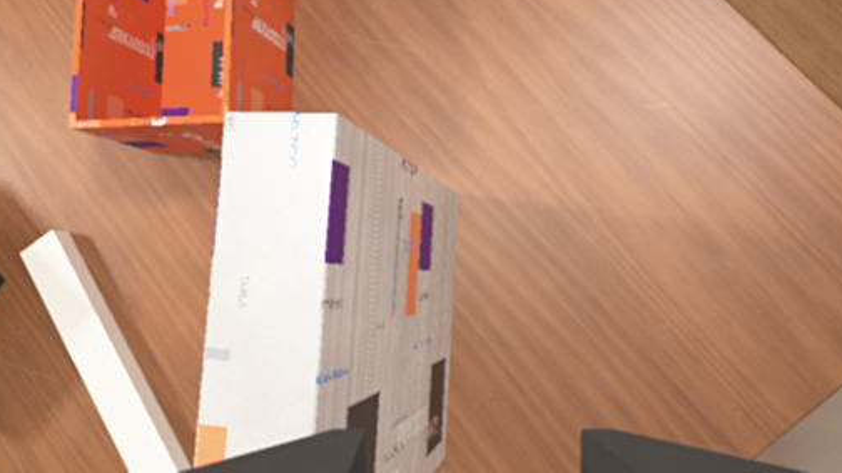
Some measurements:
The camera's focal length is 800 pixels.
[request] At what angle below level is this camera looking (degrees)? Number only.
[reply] 78
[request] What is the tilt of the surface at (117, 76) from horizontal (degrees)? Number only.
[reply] 90
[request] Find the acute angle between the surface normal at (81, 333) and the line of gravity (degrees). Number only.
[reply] 0
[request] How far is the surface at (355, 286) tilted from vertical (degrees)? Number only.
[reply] 0
